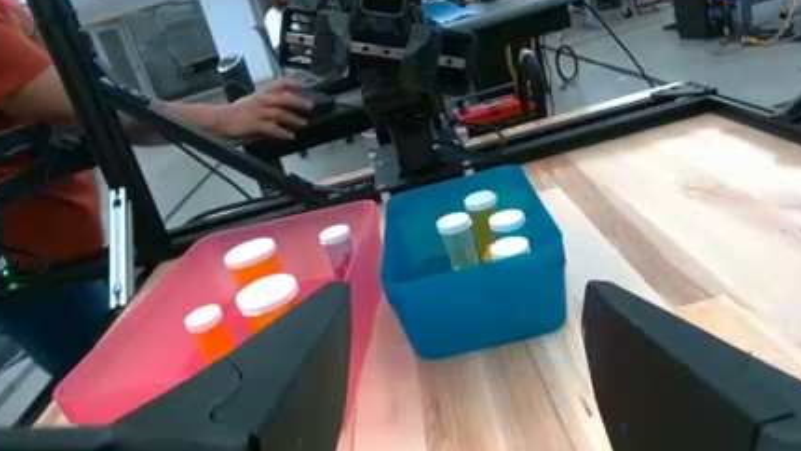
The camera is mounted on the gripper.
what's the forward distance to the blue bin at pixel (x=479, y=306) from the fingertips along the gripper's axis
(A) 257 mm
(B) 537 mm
A
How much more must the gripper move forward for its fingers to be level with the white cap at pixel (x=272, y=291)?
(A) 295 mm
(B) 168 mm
A
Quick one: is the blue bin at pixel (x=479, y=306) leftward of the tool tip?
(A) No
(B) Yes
A
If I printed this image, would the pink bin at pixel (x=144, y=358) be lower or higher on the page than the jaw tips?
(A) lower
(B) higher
A
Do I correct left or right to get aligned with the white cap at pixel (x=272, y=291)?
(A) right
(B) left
B
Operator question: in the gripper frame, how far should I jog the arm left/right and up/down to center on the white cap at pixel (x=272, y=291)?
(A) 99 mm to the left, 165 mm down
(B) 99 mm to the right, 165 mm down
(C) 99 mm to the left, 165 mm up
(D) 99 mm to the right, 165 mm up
A
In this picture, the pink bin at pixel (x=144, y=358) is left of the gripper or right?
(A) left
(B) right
A
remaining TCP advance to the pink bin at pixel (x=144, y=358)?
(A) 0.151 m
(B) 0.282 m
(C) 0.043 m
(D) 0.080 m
B
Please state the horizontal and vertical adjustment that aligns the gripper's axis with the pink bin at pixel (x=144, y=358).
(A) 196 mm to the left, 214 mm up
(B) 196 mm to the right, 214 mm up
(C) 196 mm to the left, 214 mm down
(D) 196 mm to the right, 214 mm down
C
